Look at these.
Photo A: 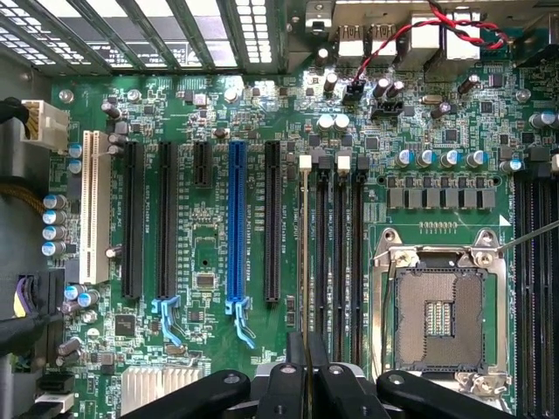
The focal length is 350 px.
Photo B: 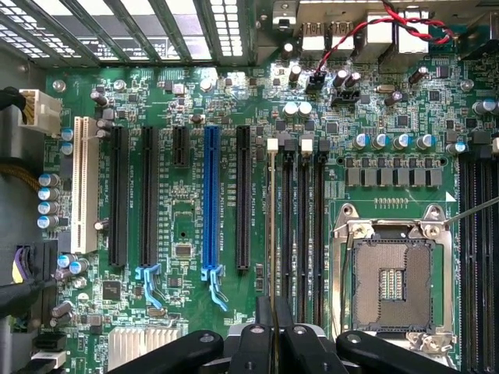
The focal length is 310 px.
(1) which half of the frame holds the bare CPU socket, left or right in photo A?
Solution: Right.
